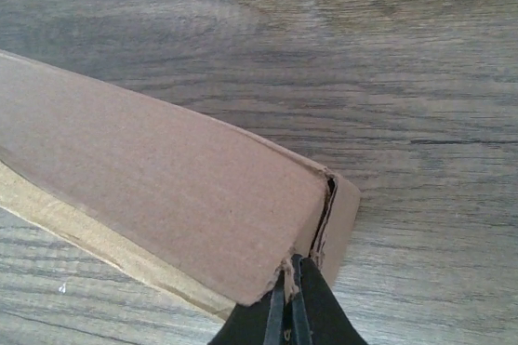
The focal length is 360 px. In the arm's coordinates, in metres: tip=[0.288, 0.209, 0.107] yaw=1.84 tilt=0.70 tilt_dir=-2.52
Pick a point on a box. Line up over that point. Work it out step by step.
Box: at (193, 205)
Going straight down, the gripper lands at: (337, 255)
Offset right in the image ≈ -0.019 m
Offset up in the image ≈ 0.019 m
Image right, in the arm's axes = (cos(yaw), sin(yaw)) = (cos(1.84), sin(1.84)) = (-0.266, 0.964)
Image up, in the arm's axes = (-sin(yaw), cos(yaw)) = (-0.964, -0.266)
Move = offset right × image right + offset up × image up = -0.019 × (-0.266, 0.964) + 0.019 × (-0.964, -0.266) = (-0.013, -0.023) m
Target = tip + move = (0.288, 0.209) + (-0.013, -0.023) = (0.275, 0.186) m
Distance to move = √((-0.013)² + (-0.023)²) = 0.026 m
Lined up already (within 0.02 m)? 0.026 ≥ 0.02, so no
